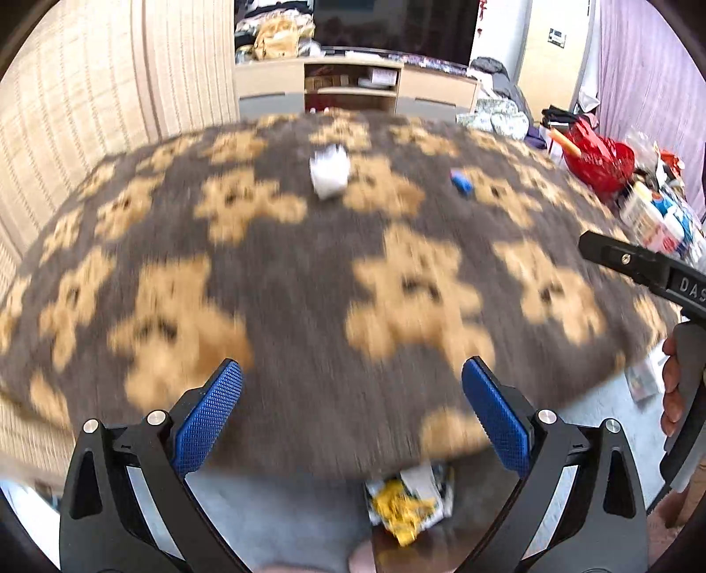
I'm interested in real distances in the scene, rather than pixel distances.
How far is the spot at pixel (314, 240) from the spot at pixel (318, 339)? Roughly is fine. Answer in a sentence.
From the spot at pixel (314, 240) to the spot at pixel (318, 339) it is 0.09 m.

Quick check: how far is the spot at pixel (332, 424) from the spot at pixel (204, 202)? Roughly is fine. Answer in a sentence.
The direct distance between the spot at pixel (332, 424) and the spot at pixel (204, 202) works out to 0.24 m.

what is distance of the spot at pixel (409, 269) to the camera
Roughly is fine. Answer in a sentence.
Measured from the camera, the spot at pixel (409, 269) is 0.20 m away.

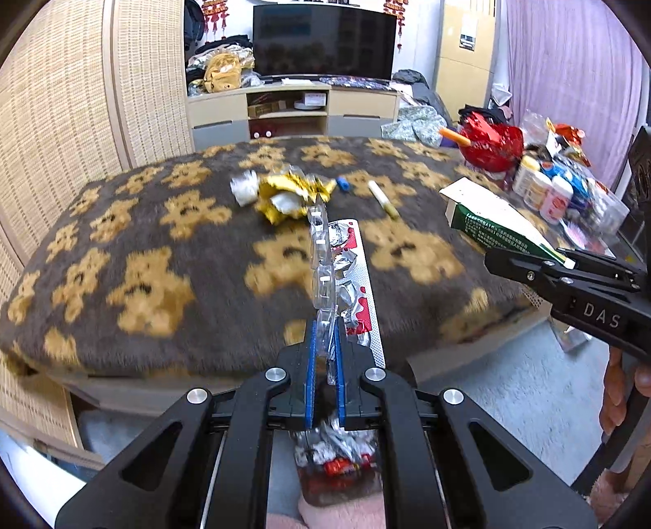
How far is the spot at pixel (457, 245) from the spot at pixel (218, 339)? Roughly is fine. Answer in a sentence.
From the spot at pixel (457, 245) to the spot at pixel (218, 339) it is 0.30 m.

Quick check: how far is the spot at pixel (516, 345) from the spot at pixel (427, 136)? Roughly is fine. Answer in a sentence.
The direct distance between the spot at pixel (516, 345) and the spot at pixel (427, 136) works out to 1.34 m.

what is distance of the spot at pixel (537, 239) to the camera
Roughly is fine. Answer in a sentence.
Measured from the camera, the spot at pixel (537, 239) is 0.12 m away.

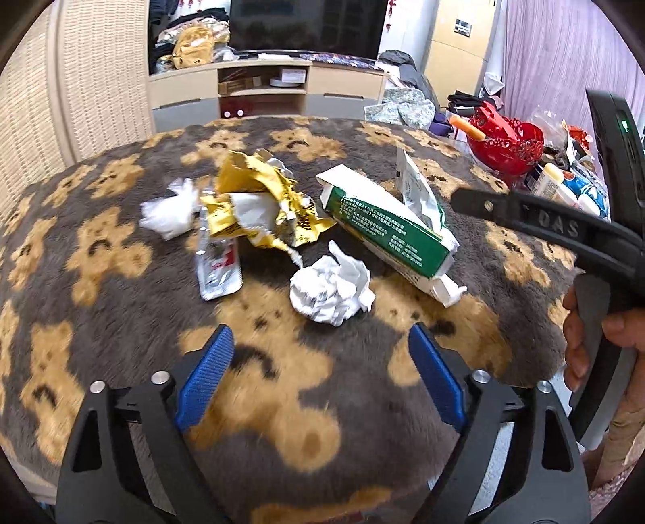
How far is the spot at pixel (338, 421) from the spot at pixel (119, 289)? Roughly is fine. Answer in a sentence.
From the spot at pixel (338, 421) to the spot at pixel (119, 289) it is 0.19 m.

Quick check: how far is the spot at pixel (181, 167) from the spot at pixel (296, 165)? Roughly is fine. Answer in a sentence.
The direct distance between the spot at pixel (181, 167) and the spot at pixel (296, 165) works out to 0.15 m.

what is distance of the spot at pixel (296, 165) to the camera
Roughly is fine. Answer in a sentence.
Measured from the camera, the spot at pixel (296, 165) is 0.29 m away.

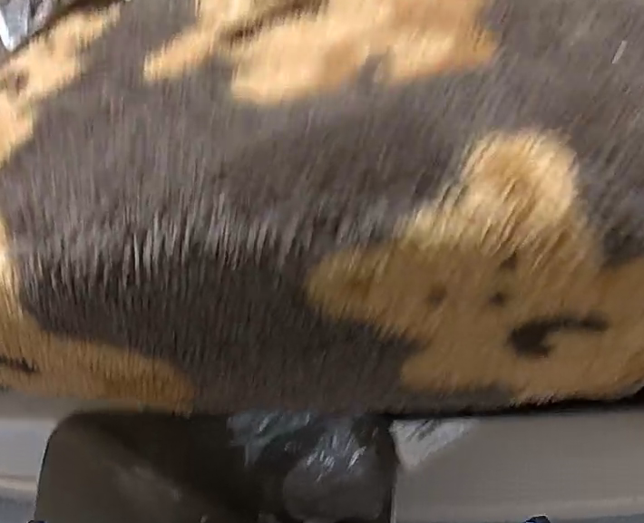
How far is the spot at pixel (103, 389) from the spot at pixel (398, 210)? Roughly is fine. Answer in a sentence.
From the spot at pixel (103, 389) to the spot at pixel (398, 210) it is 0.14 m.

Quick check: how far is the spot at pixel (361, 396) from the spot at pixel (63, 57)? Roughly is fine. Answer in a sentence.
The direct distance between the spot at pixel (361, 396) and the spot at pixel (63, 57) works out to 0.19 m.

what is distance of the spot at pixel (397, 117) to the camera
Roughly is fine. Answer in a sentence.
Measured from the camera, the spot at pixel (397, 117) is 0.13 m away.

